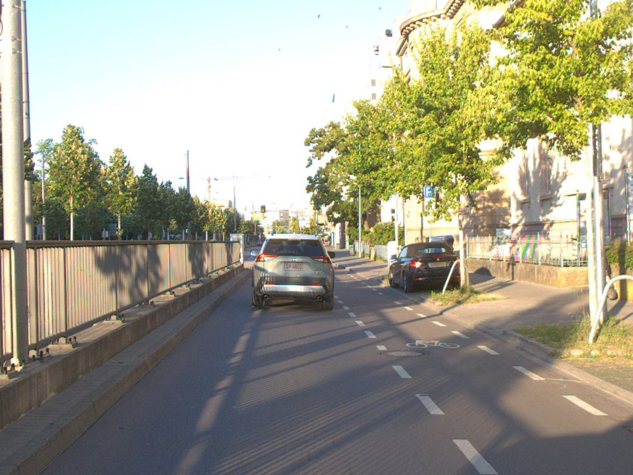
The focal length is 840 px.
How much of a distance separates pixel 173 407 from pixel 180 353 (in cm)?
362

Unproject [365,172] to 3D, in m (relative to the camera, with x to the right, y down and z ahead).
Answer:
(1.88, -2.35, 31.94)

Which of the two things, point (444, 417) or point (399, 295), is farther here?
point (399, 295)

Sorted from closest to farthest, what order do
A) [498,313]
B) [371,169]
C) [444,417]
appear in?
[444,417]
[498,313]
[371,169]

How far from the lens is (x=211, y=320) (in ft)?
51.3

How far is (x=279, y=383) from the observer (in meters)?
9.03

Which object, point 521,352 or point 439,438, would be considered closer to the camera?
point 439,438

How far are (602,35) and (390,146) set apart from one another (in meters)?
18.9

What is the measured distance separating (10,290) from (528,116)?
7936 mm

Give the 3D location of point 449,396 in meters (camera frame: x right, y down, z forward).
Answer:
(1.32, 1.50, 8.34)

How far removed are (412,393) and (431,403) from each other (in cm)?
66

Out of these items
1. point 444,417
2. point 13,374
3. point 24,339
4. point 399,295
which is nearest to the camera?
point 13,374

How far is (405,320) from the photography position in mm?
16382

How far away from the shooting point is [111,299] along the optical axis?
10.5m

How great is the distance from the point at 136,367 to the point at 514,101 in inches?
300

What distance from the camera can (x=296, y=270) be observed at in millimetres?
17846

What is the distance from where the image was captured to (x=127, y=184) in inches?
1836

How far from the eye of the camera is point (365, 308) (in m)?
19.3

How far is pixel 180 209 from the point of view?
221 feet

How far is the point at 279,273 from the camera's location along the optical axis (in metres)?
17.8

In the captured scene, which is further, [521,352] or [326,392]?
[521,352]

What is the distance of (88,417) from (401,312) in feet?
40.0

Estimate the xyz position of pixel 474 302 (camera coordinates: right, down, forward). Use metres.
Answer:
(3.71, 1.45, 19.82)
